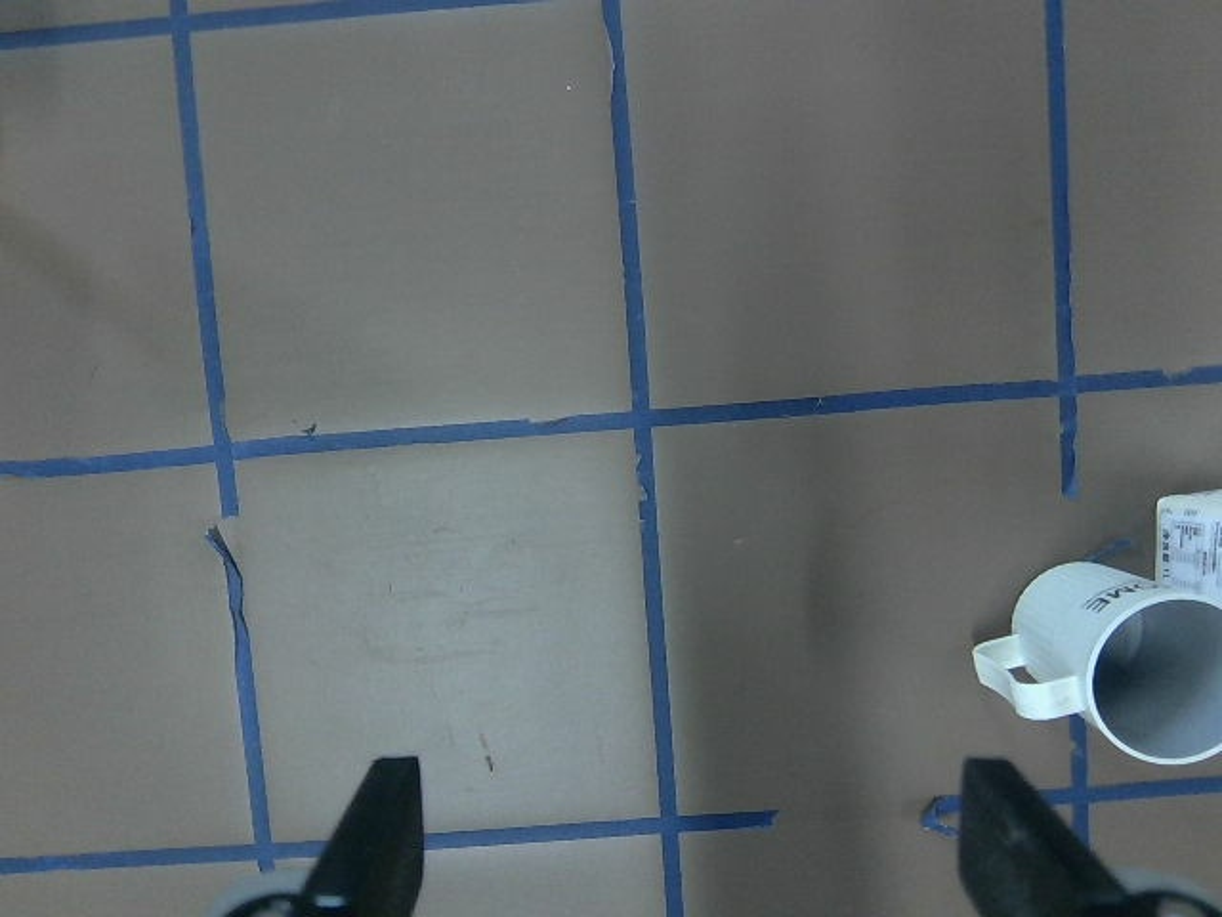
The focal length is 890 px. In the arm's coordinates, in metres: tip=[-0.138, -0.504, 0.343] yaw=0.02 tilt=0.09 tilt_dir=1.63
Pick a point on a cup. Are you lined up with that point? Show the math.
Cup: at (1152, 658)
Spot straight below the gripper: (645, 547)
Error right in the picture: about 0.279 m
Error up in the picture: about -0.065 m
Picture right, in the arm's axes = (cos(yaw), sin(yaw)) = (cos(0.02), sin(0.02)) = (1.000, 0.020)
Picture up, in the arm's axes = (-sin(yaw), cos(yaw)) = (-0.020, 1.000)
Move = error right * picture right + error up * picture up = 0.279 * (1.000, 0.020) + (-0.065) * (-0.020, 1.000) = (0.280, -0.059) m
New position = tip + move = (-0.138, -0.504) + (0.280, -0.059) = (0.142, -0.563) m
Distance to move = sqrt(0.280^2 + (-0.059)^2) = 0.286 m
Lined up (within 0.02 m)? 0.286 >= 0.02, so no
